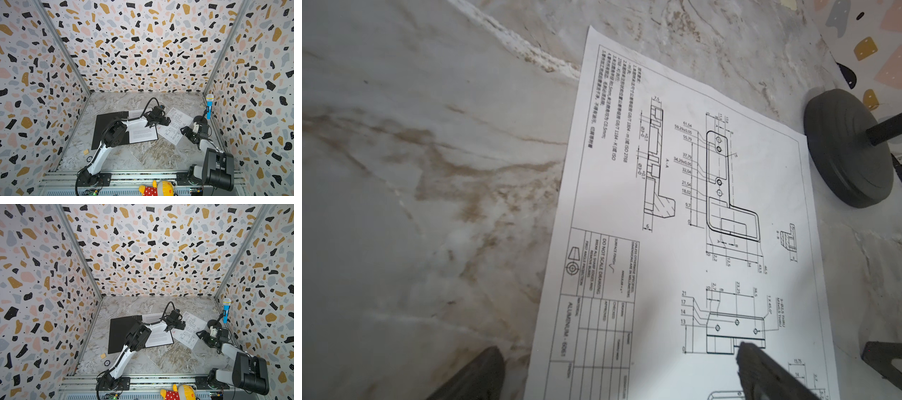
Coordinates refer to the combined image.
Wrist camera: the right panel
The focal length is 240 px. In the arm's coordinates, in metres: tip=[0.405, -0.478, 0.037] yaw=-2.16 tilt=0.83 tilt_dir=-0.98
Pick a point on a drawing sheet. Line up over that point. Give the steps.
Drawing sheet: pixel (689, 222)
Going straight down, the gripper lands at: (599, 350)
Gap right in the picture ≈ 0.057 m
Gap up in the picture ≈ 0.064 m
Picture right, in the arm's axes = (cos(yaw), sin(yaw)) = (cos(-2.16), sin(-2.16)) = (-0.556, -0.831)
Picture up, in the arm's axes = (-sin(yaw), cos(yaw)) = (0.831, -0.556)
Move = gap right × picture right + gap up × picture up = 0.057 × (-0.556, -0.831) + 0.064 × (0.831, -0.556) = (0.021, -0.083) m
New position = tip + move = (0.405, -0.478) + (0.021, -0.083) = (0.426, -0.561) m
Length of the move = √(0.021² + (-0.083)²) = 0.086 m
Lined up to begin with (within 0.02 m)? 0.086 ≥ 0.02, so no
